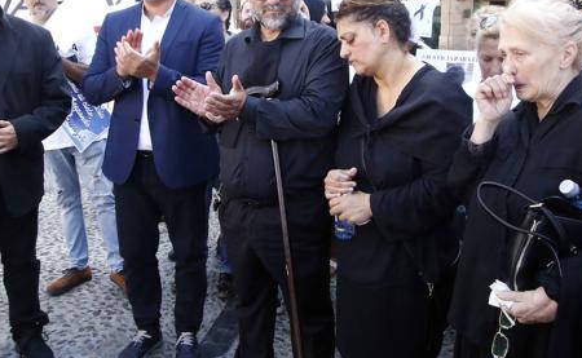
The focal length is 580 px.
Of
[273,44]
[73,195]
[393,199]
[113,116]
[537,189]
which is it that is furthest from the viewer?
[73,195]

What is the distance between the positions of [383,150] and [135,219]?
1.49m

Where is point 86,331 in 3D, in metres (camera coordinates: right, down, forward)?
(-1.21, 0.90, 3.45)

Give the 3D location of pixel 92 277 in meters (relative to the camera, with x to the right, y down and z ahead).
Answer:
(-1.42, 0.70, 4.15)

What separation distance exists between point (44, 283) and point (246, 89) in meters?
2.48

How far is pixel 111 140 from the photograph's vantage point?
298 centimetres

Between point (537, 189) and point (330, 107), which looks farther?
point (330, 107)

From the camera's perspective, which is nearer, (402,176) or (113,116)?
(402,176)

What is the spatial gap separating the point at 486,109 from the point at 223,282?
2.51 meters

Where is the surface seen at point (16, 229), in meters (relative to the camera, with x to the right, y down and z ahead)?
(-1.44, 0.26, 3.02)

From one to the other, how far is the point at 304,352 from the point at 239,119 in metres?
1.11

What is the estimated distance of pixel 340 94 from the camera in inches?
94.6

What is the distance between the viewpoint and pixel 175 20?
292 cm

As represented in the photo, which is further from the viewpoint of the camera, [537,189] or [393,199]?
[393,199]

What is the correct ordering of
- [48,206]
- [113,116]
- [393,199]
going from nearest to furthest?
[393,199] < [113,116] < [48,206]

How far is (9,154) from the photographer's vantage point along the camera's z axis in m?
2.85

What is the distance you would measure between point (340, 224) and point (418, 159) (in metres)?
0.41

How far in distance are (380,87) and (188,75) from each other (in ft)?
3.60

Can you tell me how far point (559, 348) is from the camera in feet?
5.42

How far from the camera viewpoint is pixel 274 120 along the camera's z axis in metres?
2.30

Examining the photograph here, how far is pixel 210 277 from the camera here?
4.20m

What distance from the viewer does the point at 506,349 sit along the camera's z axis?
1757 mm

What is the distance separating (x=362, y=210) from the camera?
7.13 ft
